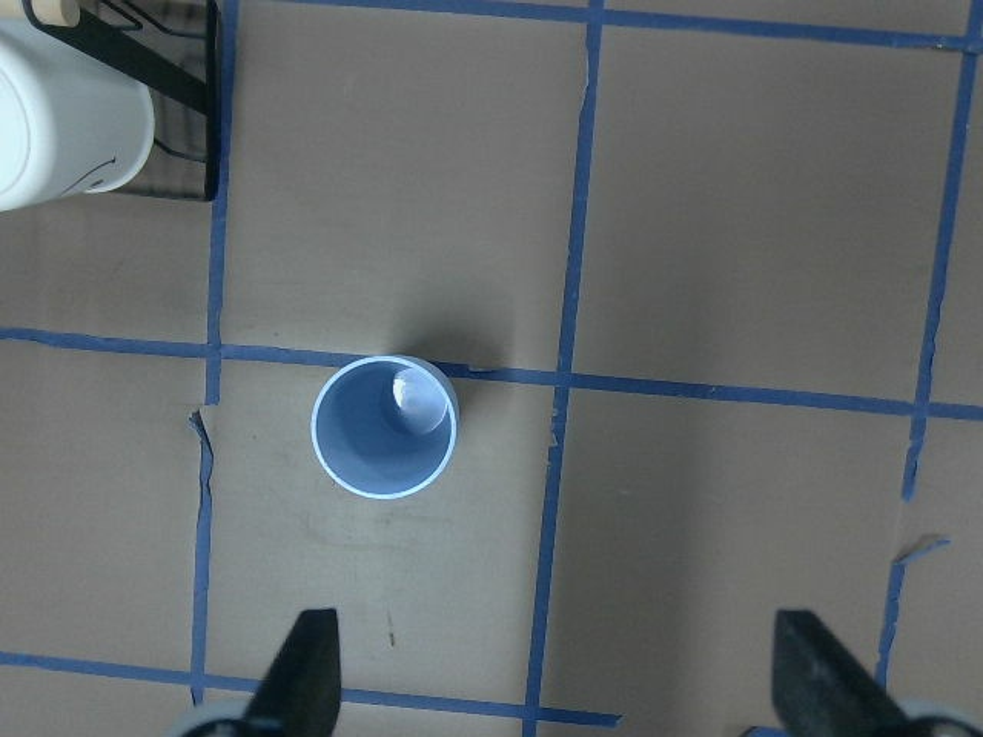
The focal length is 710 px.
Along the gripper's pointing direction, how far is the fingertip plane from the pale blue plastic cup, in inches? Round it. Number only.
13
Can you confirm the pale blue plastic cup lies to the right of the end effector?
No
